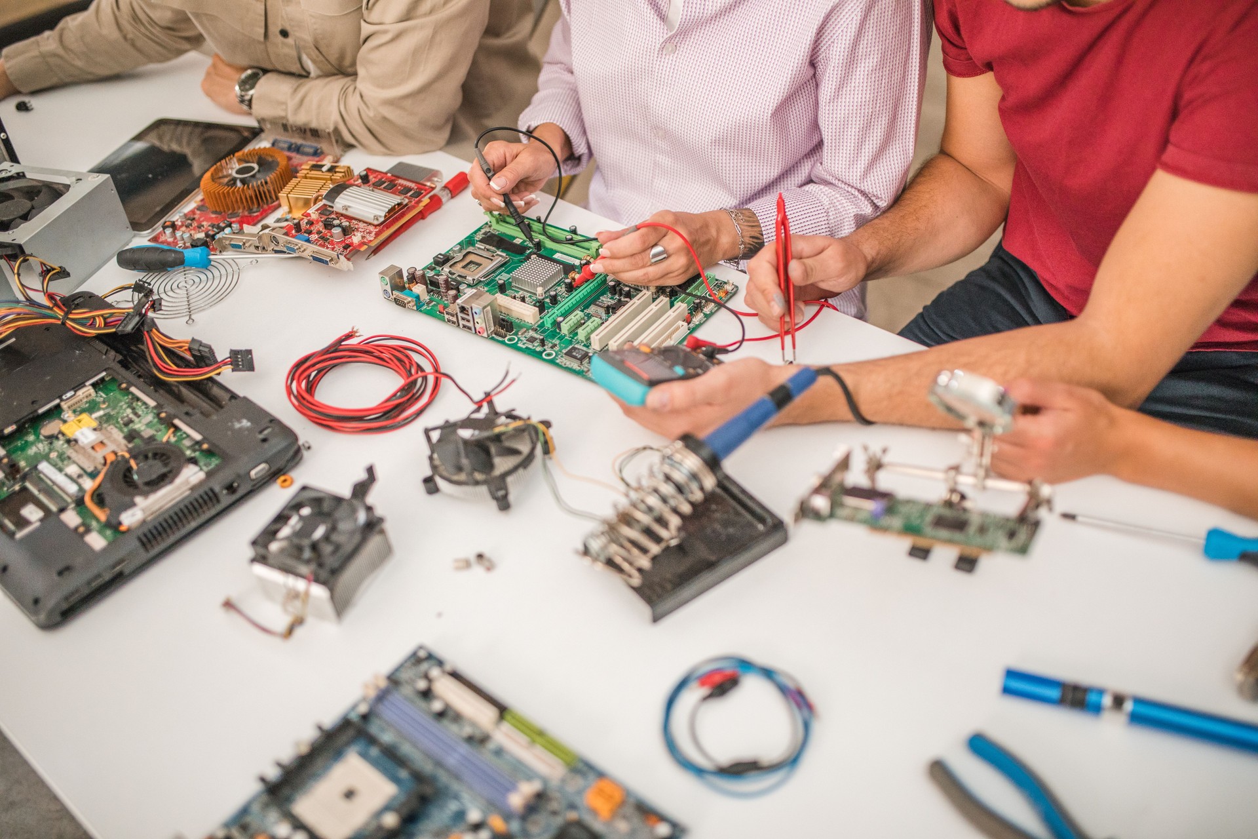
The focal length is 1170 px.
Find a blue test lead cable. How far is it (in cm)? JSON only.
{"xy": [742, 769], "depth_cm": 64.4}
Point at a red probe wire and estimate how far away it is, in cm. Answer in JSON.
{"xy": [731, 309], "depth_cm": 90.8}
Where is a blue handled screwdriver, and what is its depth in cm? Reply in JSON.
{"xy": [173, 257], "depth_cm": 92.9}
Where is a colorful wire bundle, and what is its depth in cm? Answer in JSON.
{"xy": [375, 355], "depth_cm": 87.8}
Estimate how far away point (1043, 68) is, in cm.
85.3
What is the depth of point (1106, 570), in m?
0.724
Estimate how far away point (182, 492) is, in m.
0.760
